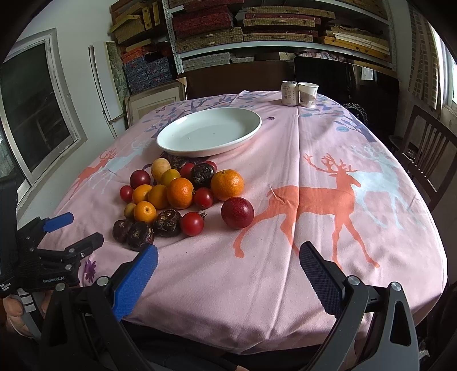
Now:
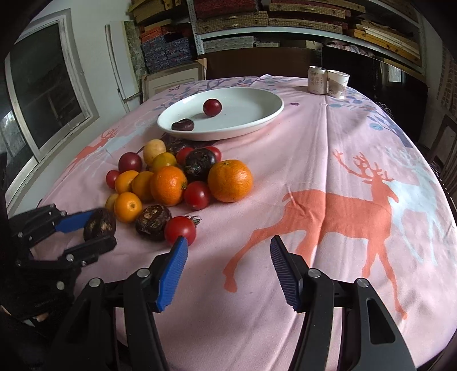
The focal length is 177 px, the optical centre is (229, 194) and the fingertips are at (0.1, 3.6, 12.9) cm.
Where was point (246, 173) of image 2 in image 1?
[239, 178]
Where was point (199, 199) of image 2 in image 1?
[206, 200]
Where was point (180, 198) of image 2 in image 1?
[191, 201]
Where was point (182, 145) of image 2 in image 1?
[183, 162]
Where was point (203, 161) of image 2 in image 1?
[205, 173]
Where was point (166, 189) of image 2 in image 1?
[182, 195]
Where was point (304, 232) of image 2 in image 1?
[284, 215]
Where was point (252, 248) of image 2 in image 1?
[250, 229]
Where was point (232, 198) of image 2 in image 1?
[230, 197]
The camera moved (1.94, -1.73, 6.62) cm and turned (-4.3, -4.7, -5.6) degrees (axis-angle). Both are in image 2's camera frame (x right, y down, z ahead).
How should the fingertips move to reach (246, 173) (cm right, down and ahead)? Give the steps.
In image 1: (239, 178)
Lens distortion: small
Without the rotation = (239, 178) rotated by (4.3, 4.7, 5.6) degrees = (256, 166)
Shift in x = 256 - 246 = 10 px
Pixels from centre = 256 - 229 = 27 px
Depth = (focal length * move right - pixels from centre * move ahead) / shift = (177 * 1.94 - 27 * 6.62) / 10 = (343.38 - 178.74) / 10 = 164.64 / 10 = 16.5 cm
Right of the camera = (x - centre x) * depth / focal length = (246 - 229) * 16.5 / 177 = 1.6 cm
Down from the camera = (y - centre y) * depth / focal length = (173 - 194) * 16.5 / 177 = -2.0 cm
From the fingertips = (right, down, depth) - fingertips = (1.6, -2.0, 16.5) - (0.1, 3.6, 12.9) = (1.5, -5.6, 3.6) cm
Between the fingers? no
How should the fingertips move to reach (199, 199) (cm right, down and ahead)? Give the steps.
In image 1: (206, 200)
Lens distortion: small
Without the rotation = (206, 200) rotated by (4.3, 4.7, 5.6) degrees = (221, 185)
Shift in x = 221 - 199 = 22 px
Pixels from centre = 221 - 229 = -8 px
Depth = (focal length * move right - pixels from centre * move ahead) / shift = (177 * 1.94 - (-8) * 6.62) / 22 = (343.38 - (-52.96)) / 22 = 396.34 / 22 = 18.0 cm
Right of the camera = (x - centre x) * depth / focal length = (199 - 229) * 18.0 / 177 = -3.1 cm
Down from the camera = (y - centre y) * depth / focal length = (199 - 194) * 18.0 / 177 = 0.5 cm
From the fingertips = (right, down, depth) - fingertips = (-3.1, 0.5, 18.0) - (0.1, 3.6, 12.9) = (-3.2, -3.1, 5.1) cm
Between the fingers? no
